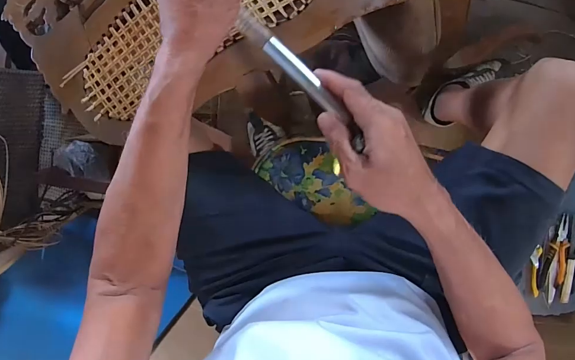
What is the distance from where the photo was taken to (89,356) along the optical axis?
0.22 metres

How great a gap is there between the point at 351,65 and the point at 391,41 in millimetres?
369

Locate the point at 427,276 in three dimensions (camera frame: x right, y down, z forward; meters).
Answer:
(0.174, 0.115, 0.413)

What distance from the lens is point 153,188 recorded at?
0.30 metres

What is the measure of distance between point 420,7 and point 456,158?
8.06 inches

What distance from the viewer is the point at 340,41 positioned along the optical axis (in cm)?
84.9

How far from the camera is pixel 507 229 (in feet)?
1.19

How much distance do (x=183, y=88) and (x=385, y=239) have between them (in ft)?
1.02

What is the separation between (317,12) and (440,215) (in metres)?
0.27

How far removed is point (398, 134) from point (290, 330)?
189mm

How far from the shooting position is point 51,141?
1092 mm

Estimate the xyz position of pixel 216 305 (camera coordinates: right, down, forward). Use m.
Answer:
(-0.092, 0.168, 0.461)

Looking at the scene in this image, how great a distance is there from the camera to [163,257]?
1.060ft

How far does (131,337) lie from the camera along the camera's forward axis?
0.26 metres

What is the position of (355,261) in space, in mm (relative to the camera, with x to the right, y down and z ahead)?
(84, 98, 436)

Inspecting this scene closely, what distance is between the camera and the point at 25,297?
65.9cm

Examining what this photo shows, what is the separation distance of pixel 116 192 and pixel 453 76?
0.71 metres

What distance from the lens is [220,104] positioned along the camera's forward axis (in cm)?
94.6
